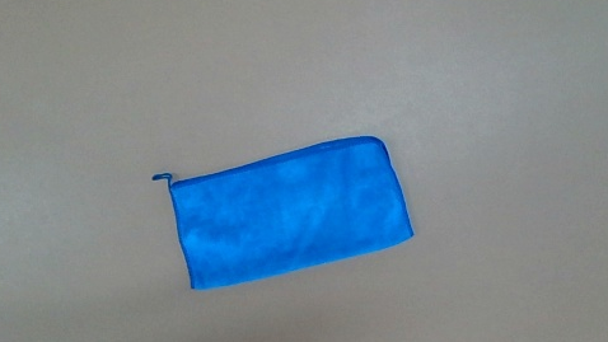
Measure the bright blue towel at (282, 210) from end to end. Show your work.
Physical size ≈ 29.6 cm
Edge pixels: (179, 233), (400, 186)
Size in the image = √((400 - 179)² + (233 - 186)²) = 226 px
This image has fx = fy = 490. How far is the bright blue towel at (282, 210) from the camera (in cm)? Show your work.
Depth = focal length × physical size / size in the image = 490 × 29.6 / 226 = 64.2 cm
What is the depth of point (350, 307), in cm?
65.1
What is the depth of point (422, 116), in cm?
63.9
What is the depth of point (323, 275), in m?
0.649
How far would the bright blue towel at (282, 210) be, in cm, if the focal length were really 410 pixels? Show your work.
Depth = focal length × physical size / size in the image = 410 × 29.6 / 226 = 53.7 cm
